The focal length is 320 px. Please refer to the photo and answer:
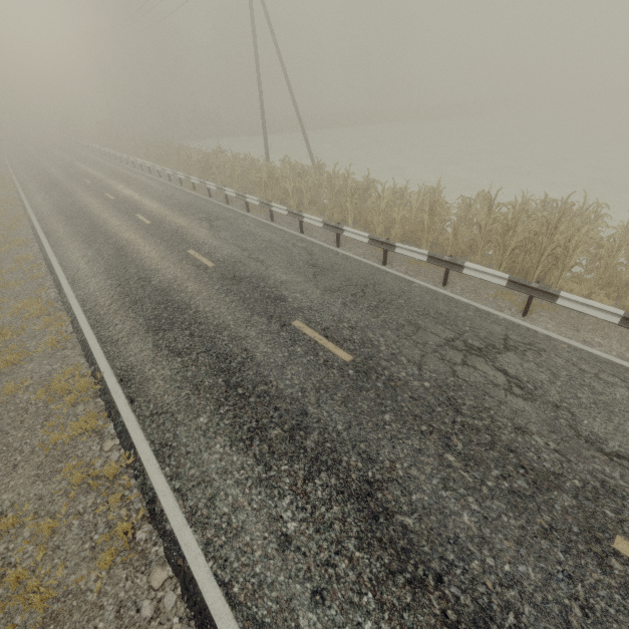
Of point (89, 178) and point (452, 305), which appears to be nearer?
point (452, 305)

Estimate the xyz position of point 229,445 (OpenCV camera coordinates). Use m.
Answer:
(-1.30, 2.01, 4.92)

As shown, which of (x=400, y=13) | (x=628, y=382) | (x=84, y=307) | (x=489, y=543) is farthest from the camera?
(x=400, y=13)

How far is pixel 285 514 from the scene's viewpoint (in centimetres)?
408

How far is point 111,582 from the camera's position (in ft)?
12.5

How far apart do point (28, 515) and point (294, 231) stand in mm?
10423

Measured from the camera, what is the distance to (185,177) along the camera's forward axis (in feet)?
60.9

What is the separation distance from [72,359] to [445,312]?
842 cm

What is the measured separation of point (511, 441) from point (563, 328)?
3847mm

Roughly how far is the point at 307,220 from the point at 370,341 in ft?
20.8

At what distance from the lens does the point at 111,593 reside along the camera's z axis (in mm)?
3719

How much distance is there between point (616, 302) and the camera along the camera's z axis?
25.3ft

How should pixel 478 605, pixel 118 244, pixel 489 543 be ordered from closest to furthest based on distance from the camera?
pixel 478 605, pixel 489 543, pixel 118 244

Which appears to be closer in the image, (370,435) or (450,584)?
(450,584)

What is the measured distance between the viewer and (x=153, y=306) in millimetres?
8283

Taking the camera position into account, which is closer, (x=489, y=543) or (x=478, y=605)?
(x=478, y=605)

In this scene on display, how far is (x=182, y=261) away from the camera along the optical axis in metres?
10.3

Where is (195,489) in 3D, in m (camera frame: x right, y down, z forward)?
(-1.65, 2.41, 4.45)

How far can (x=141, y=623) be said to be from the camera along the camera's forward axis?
11.5 ft
